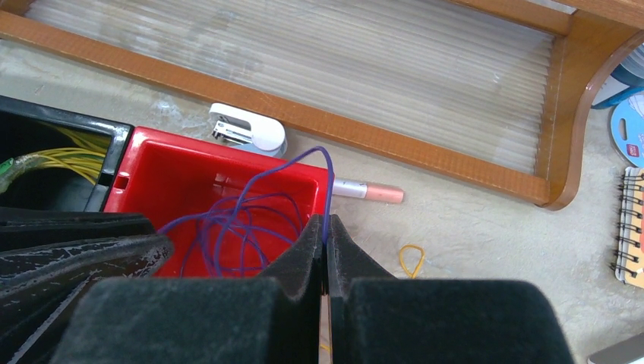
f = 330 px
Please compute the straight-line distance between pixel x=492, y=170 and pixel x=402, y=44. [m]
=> 0.144 m.
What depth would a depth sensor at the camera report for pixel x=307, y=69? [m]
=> 0.296 m.
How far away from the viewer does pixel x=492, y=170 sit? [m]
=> 0.264 m.
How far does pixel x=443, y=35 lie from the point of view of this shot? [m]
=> 0.316 m.
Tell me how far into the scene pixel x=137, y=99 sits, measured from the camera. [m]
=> 0.277 m.
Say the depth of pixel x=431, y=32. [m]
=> 0.316 m.
